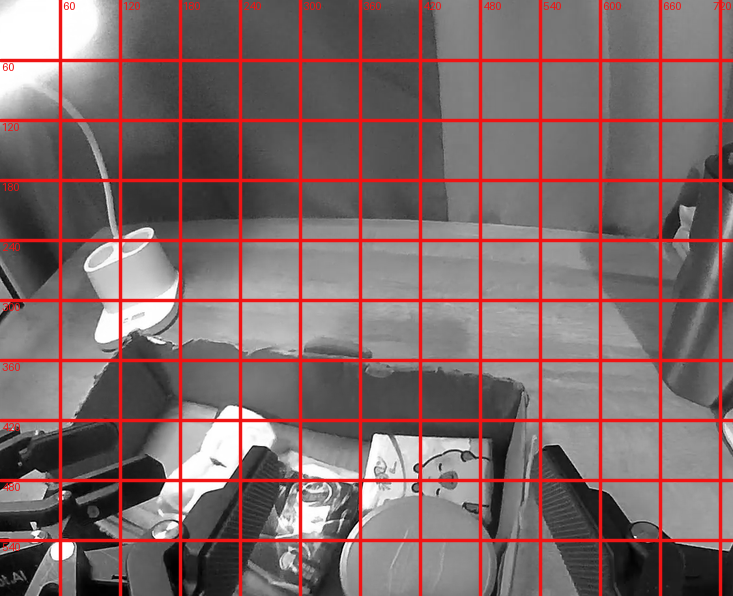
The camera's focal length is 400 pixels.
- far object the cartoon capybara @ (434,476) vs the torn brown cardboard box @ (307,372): the torn brown cardboard box
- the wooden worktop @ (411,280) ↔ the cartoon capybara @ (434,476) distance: 20.4 cm
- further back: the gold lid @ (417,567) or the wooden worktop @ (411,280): the wooden worktop
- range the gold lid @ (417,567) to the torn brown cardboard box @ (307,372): 11.7 cm
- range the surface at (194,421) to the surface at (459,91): 34.2 cm
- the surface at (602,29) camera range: 22.0 cm
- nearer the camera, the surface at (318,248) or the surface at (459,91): the surface at (459,91)
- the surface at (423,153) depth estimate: 38.0 cm
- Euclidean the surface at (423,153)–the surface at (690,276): 27.2 cm
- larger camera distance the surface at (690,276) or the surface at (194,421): the surface at (194,421)
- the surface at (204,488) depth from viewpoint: 18.9 cm
